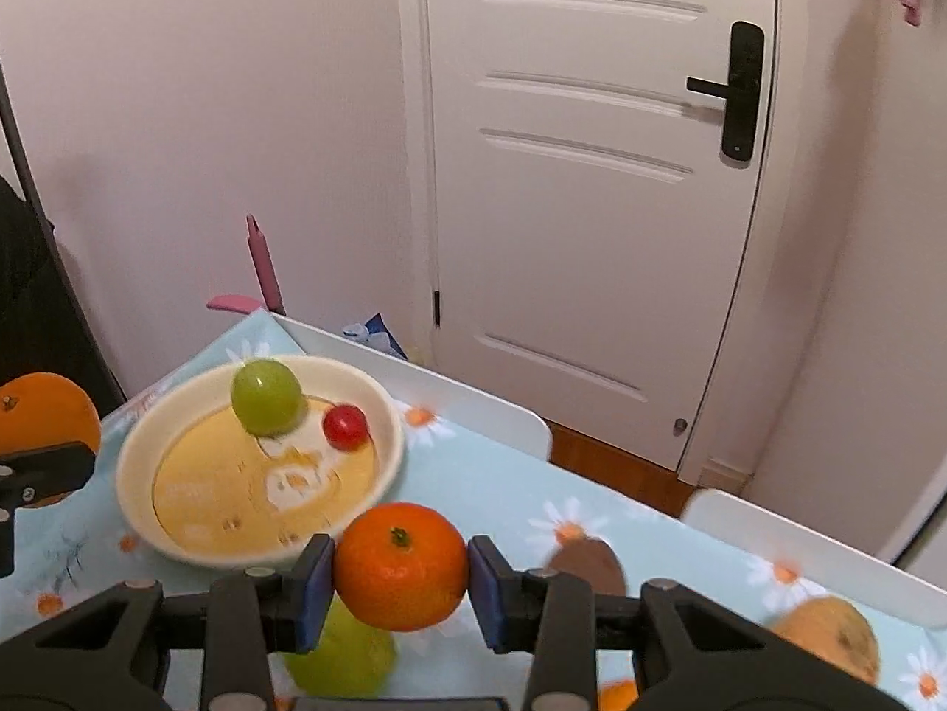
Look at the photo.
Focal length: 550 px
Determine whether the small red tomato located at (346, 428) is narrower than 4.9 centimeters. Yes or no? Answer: yes
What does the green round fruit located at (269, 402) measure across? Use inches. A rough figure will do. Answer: Approximately 2 inches.
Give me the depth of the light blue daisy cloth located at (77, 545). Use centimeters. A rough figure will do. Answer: It's about 33 centimeters away.
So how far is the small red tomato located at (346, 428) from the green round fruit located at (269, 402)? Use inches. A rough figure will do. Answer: Estimated: 2 inches.
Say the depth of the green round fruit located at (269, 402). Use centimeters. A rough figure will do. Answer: I'd say 38 centimeters.
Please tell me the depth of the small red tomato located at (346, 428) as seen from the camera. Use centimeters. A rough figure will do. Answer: Roughly 37 centimeters.
